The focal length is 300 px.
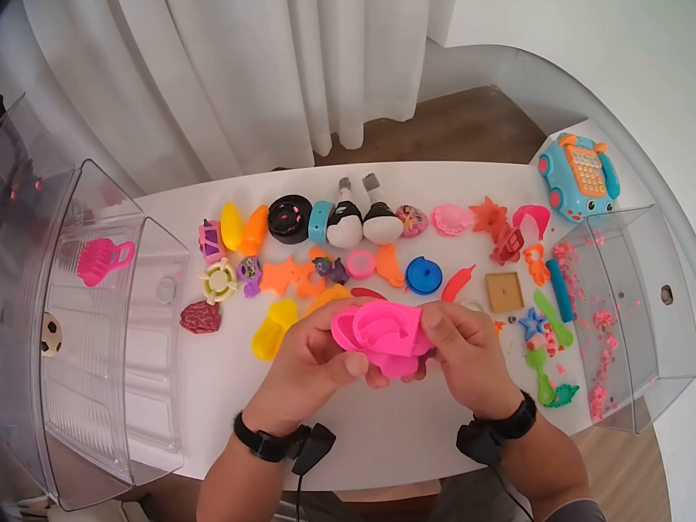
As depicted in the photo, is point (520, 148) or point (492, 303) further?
point (520, 148)

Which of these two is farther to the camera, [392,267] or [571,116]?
[571,116]

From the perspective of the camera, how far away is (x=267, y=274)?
0.396 meters

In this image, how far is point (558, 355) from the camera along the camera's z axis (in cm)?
33.5

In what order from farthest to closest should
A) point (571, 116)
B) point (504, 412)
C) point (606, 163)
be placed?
point (571, 116) > point (606, 163) > point (504, 412)

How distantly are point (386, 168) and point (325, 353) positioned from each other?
316mm

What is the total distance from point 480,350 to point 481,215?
24.5cm

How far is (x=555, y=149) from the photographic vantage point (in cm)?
39.5

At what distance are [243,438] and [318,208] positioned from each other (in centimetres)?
29.0

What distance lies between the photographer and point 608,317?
1.071 ft

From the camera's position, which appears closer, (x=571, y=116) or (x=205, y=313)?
(x=205, y=313)

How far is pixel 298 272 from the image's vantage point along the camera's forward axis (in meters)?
0.392

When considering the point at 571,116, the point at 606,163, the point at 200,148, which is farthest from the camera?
the point at 571,116

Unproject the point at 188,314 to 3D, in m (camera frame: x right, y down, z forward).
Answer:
(-0.232, 0.075, 0.375)

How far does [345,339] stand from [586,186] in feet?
1.458

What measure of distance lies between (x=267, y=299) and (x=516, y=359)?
0.352 meters

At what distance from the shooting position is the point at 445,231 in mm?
406

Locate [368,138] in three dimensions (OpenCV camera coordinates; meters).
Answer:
(0.082, -0.546, 1.236)

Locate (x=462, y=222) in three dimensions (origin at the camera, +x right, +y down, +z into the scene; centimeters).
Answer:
(16.6, -5.8, 40.6)

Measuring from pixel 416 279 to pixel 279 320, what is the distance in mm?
186

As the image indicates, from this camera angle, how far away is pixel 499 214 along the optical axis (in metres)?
0.405

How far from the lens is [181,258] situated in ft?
1.345

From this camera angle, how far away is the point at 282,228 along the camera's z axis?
0.393m
